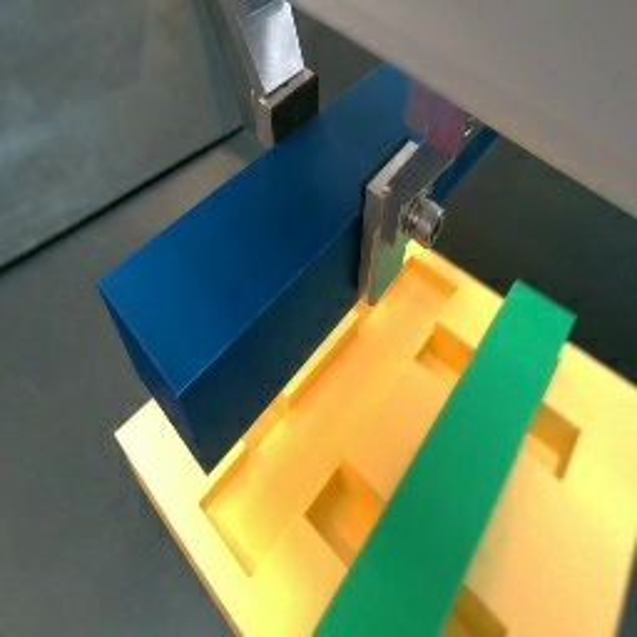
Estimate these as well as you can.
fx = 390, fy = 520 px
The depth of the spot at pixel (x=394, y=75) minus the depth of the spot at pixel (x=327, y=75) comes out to -25.5 cm.
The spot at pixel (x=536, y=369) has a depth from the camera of 20.8 cm.
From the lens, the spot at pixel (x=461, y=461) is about 18.0 cm away.
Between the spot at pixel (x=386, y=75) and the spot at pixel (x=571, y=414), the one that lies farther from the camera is the spot at pixel (x=571, y=414).
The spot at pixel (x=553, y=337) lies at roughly 22.1 cm from the camera.
